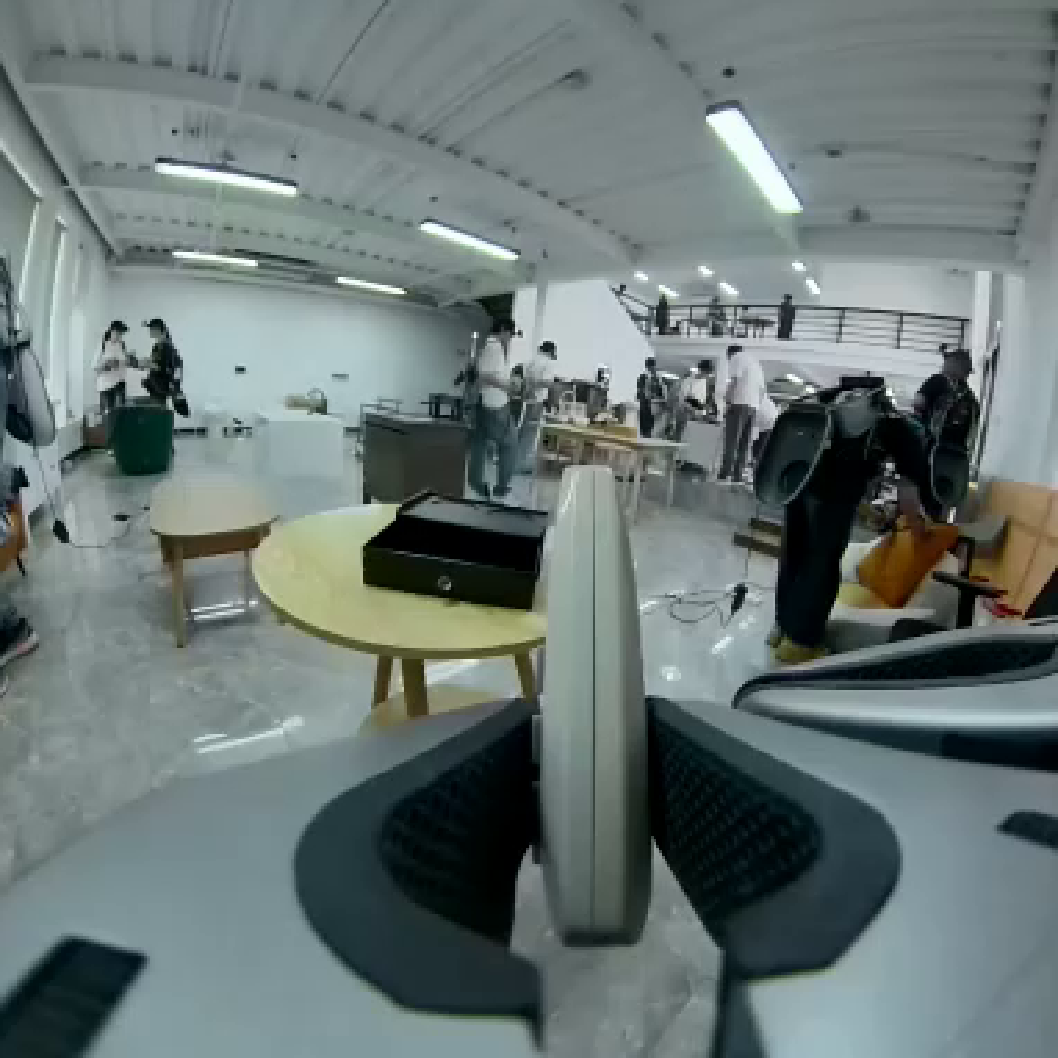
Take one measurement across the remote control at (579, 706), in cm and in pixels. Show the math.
Real span ≈ 2.4 cm
Edge pixels: (540, 707), (643, 705)
Span in pixels = sqrt((643 - 540)^2 + (707 - 705)^2) = 103 px
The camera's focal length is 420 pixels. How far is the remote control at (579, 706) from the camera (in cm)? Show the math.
Distance from the camera = focal length * real span / span in pixels = 420 * 2.4 / 103 = 9.8 cm
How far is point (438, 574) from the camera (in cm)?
57.1
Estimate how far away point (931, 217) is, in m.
2.629
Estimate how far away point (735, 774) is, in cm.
7.2
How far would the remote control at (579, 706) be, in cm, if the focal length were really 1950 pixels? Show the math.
Distance from the camera = focal length * real span / span in pixels = 1950 * 2.4 / 103 = 45.4 cm
